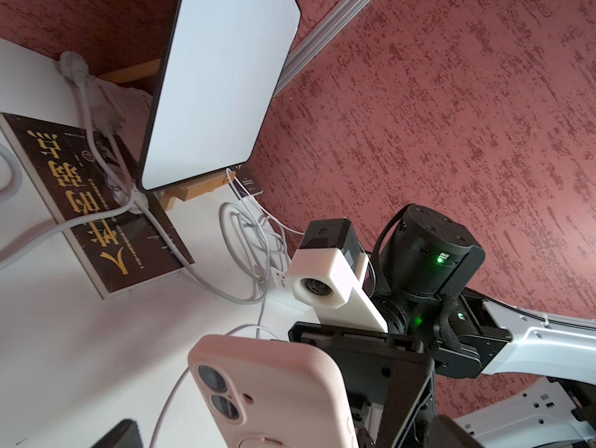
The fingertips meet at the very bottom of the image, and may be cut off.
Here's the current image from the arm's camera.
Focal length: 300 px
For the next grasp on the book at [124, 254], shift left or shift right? left
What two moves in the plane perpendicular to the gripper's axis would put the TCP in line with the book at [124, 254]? left by 182 mm, down by 57 mm
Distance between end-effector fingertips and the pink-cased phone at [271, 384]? 27 mm
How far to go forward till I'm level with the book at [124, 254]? 245 mm
